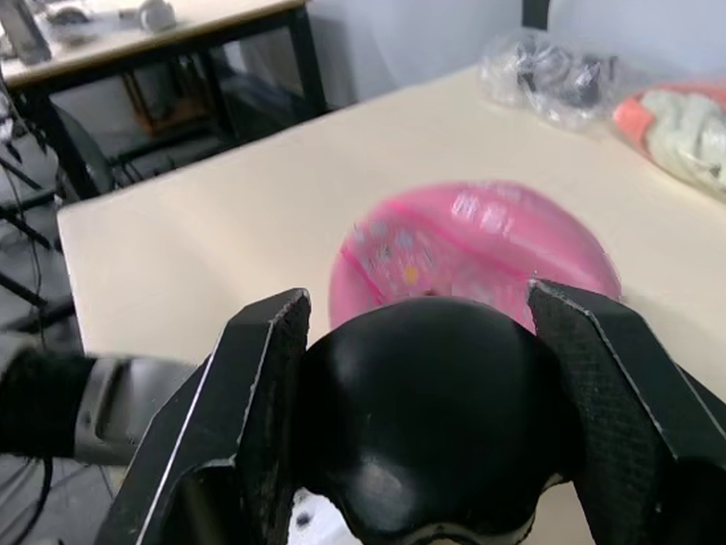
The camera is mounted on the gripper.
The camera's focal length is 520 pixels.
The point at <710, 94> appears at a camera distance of 54.7 cm.
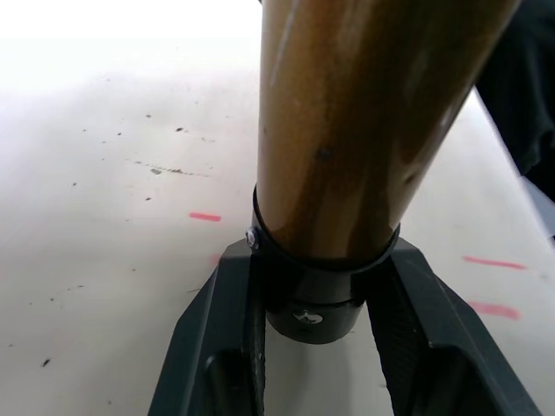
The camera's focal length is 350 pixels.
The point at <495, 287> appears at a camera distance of 12.0 cm.
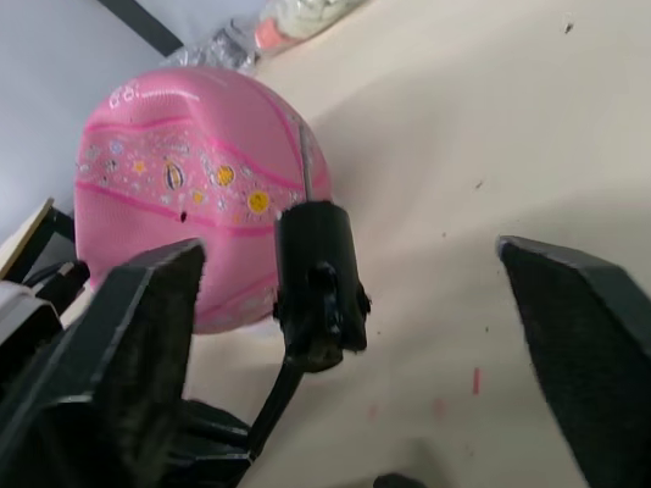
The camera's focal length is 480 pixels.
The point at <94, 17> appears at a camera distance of 100.5 cm.
